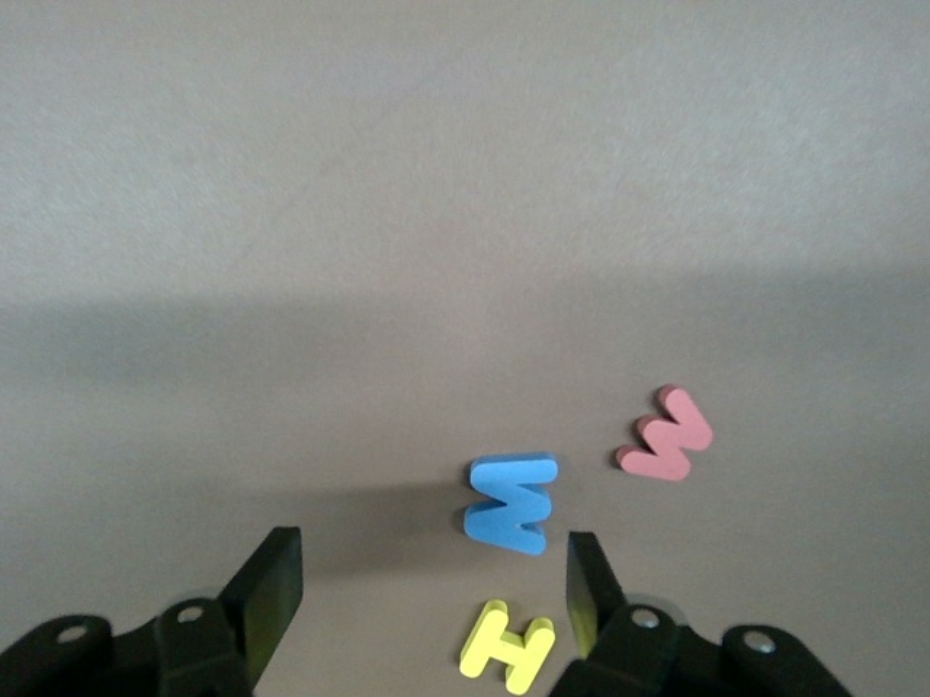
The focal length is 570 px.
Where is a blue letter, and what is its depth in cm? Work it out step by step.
Position in the image: (512, 503)
Edges: (503, 547), (515, 455)
Apparent span = sqrt((515 - 503)^2 + (547 - 455)^2) = 93 px
Real span: about 3.6 cm
Depth = focal length * real span / apparent span = 570 * 3.6 / 93 = 22.1 cm
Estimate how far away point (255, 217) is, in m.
0.194
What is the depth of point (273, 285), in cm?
19.8
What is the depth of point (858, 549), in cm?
22.2
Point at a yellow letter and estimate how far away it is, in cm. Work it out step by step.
Position in the image: (509, 646)
Edges: (470, 633), (543, 661)
Apparent span = sqrt((543 - 470)^2 + (661 - 633)^2) = 78 px
Real span: about 3.1 cm
Depth = focal length * real span / apparent span = 570 * 3.1 / 78 = 22.7 cm
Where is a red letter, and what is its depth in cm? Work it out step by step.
Position in the image: (666, 433)
Edges: (644, 474), (694, 406)
Apparent span = sqrt((694 - 644)^2 + (474 - 406)^2) = 84 px
Real span: about 3.1 cm
Depth = focal length * real span / apparent span = 570 * 3.1 / 84 = 21.0 cm
